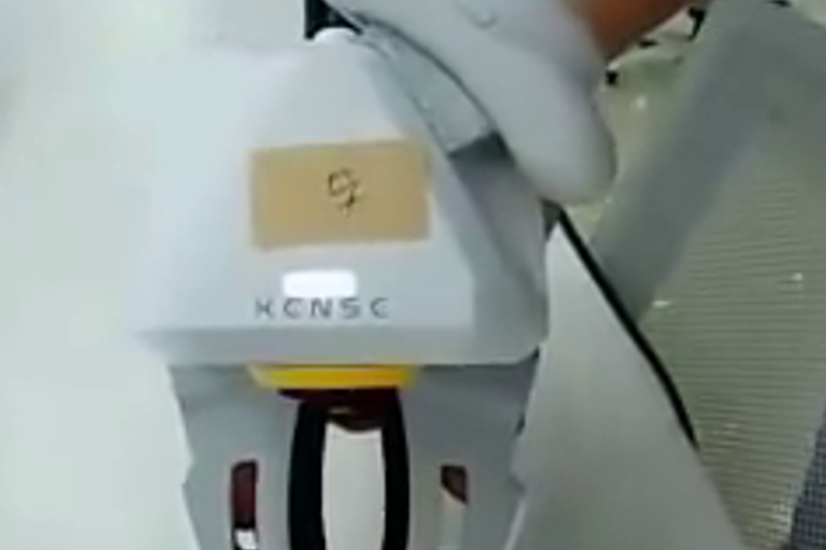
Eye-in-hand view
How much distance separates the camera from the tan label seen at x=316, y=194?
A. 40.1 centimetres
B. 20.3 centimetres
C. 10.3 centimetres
C
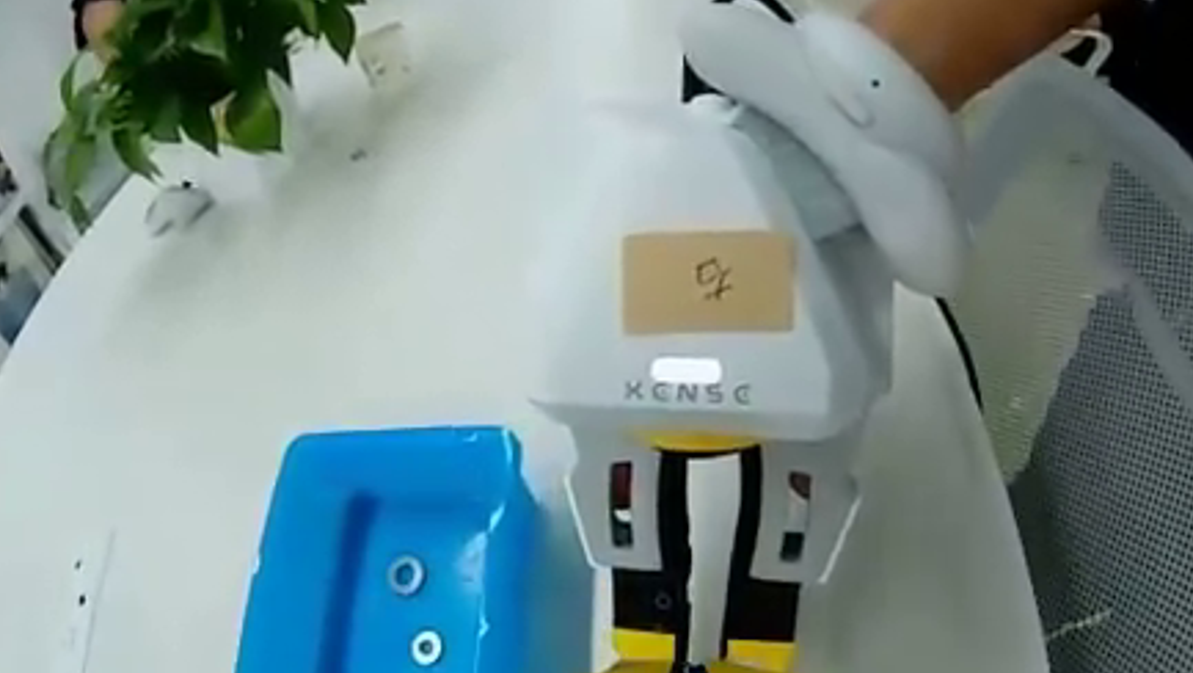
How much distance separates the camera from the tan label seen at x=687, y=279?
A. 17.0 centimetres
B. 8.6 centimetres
B
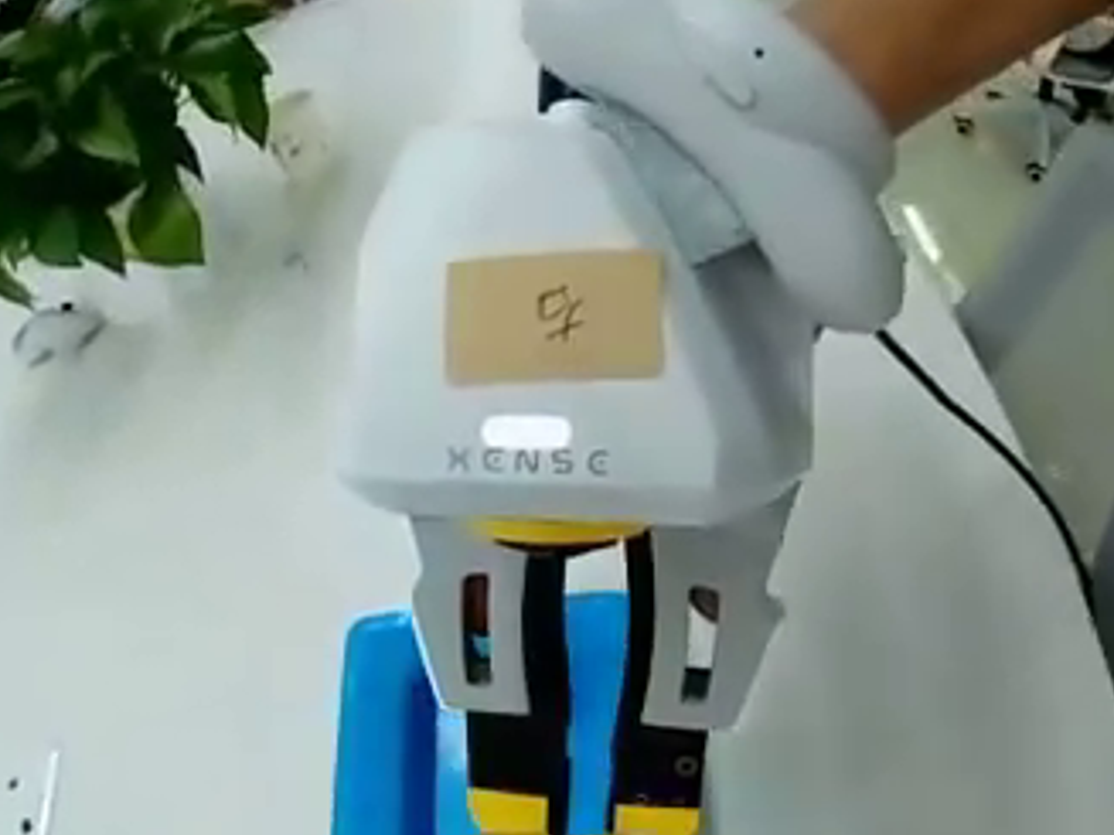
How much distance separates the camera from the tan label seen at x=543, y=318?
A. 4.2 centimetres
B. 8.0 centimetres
B
